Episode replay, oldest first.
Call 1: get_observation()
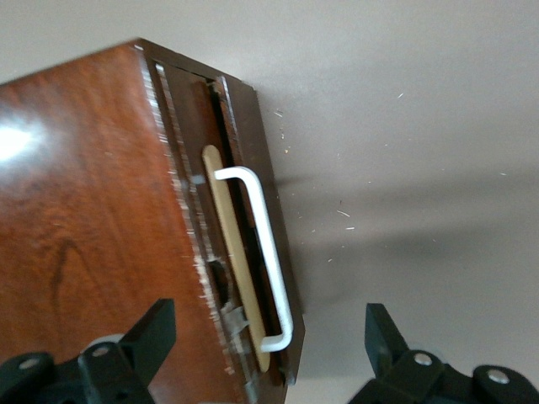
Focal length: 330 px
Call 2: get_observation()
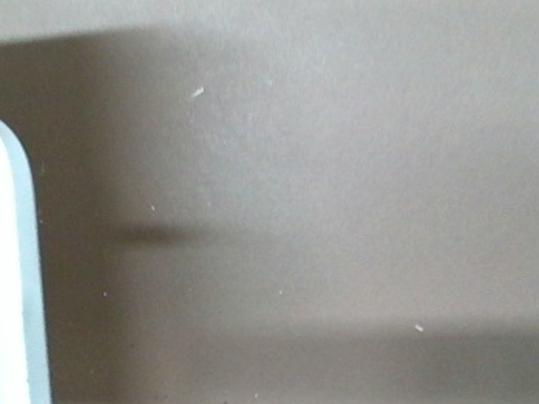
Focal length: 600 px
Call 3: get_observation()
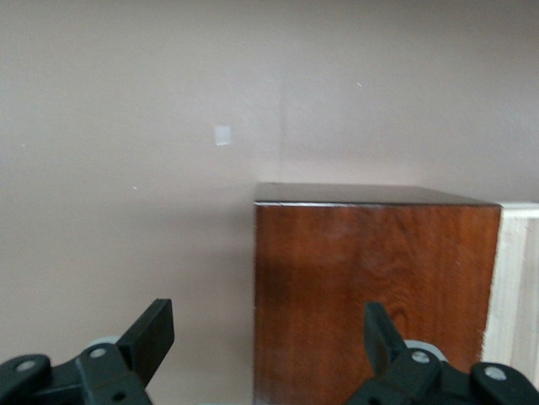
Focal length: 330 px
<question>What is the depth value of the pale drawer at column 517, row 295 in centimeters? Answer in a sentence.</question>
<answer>The z-distance from the camera to the pale drawer at column 517, row 295 is 44.4 centimetres.</answer>
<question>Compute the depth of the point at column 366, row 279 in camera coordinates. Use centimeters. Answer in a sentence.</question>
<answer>The point at column 366, row 279 lies at roughly 33.7 centimetres from the camera.</answer>
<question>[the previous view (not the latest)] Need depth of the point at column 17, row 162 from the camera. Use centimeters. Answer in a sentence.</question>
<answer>Along the camera's viewing axis, the point at column 17, row 162 is 12.9 centimetres out.</answer>
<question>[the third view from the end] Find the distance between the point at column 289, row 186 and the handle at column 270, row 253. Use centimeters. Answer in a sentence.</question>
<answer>A string stretched from the point at column 289, row 186 to the handle at column 270, row 253 would measure 15.9 centimetres.</answer>
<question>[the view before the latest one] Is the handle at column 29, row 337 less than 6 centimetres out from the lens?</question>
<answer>No.</answer>
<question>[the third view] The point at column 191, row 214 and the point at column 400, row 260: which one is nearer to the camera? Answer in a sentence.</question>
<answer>Of the point at column 191, row 214 and the point at column 400, row 260, nearest the camera position is the point at column 400, row 260.</answer>
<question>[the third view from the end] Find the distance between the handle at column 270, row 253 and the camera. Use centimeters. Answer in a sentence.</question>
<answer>The distance from the camera to the handle at column 270, row 253 is 26.5 centimetres.</answer>
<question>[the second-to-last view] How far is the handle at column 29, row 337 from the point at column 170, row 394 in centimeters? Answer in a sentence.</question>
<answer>The real-world distance between the handle at column 29, row 337 and the point at column 170, row 394 is approximately 16.0 centimetres.</answer>
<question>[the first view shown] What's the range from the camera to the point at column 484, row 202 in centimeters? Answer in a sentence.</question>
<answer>The distance between the lens and the point at column 484, row 202 is 36.8 centimetres.</answer>
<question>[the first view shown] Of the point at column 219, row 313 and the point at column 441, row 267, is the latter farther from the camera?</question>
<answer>Yes.</answer>
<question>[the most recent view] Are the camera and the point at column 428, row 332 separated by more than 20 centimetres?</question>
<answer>Yes.</answer>
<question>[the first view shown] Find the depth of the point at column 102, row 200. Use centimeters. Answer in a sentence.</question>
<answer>The camera's distance to the point at column 102, row 200 comes out to 22.5 centimetres.</answer>
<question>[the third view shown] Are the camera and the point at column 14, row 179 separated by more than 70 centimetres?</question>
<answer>No.</answer>
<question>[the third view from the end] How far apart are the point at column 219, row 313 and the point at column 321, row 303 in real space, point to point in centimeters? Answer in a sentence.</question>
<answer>As the crow flies, the point at column 219, row 313 to the point at column 321, row 303 is 24.0 centimetres.</answer>
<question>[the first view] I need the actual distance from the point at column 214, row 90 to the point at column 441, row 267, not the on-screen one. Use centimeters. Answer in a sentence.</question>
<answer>Between the point at column 214, row 90 and the point at column 441, row 267, the distance is 33.3 centimetres.</answer>
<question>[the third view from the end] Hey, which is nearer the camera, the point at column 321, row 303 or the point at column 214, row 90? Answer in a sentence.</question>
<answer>Looking at the point at column 321, row 303 and the point at column 214, row 90, what sits nearer the lens is the point at column 214, row 90.</answer>
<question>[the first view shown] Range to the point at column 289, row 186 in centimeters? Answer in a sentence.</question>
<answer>As far as I can tell, the point at column 289, row 186 is 41.0 centimetres from the camera.</answer>
